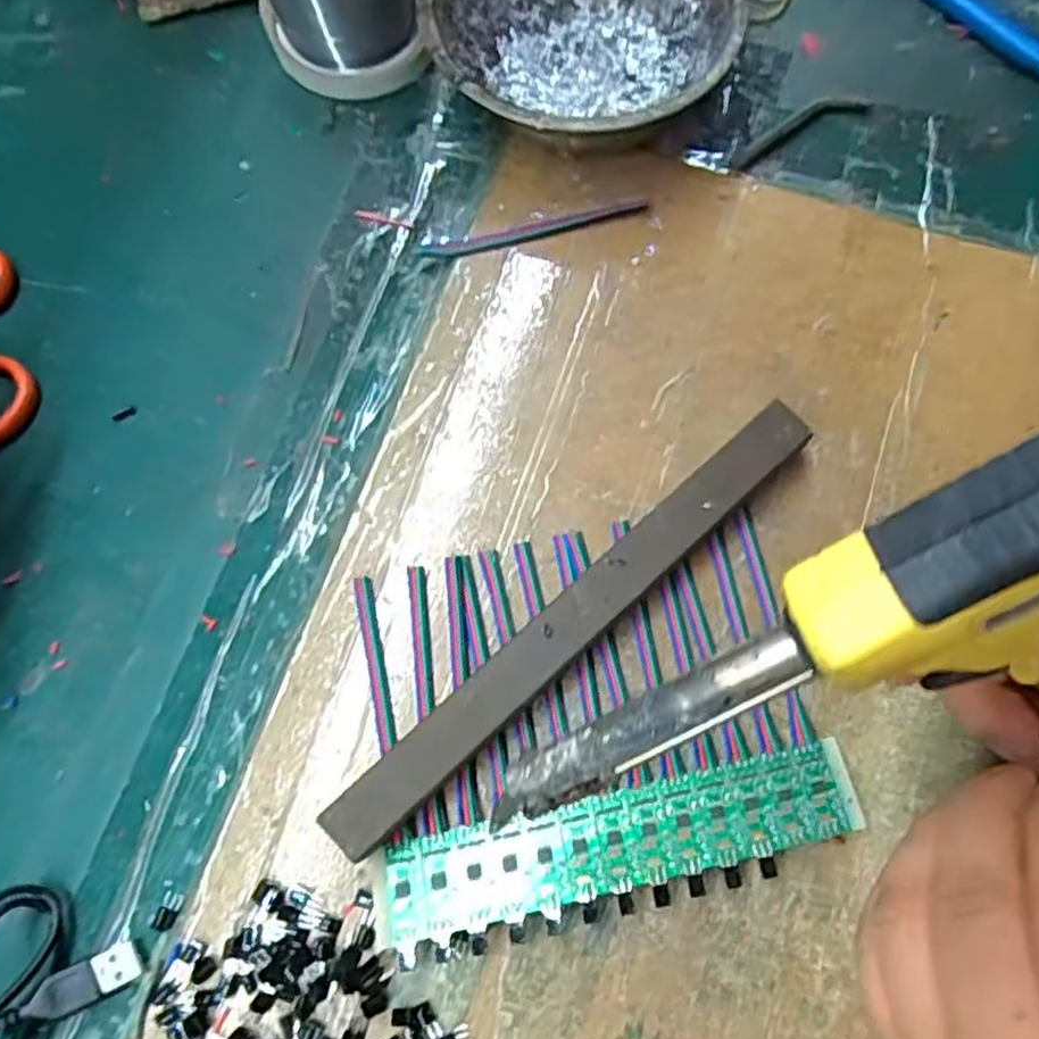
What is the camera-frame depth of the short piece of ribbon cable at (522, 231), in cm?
32.4
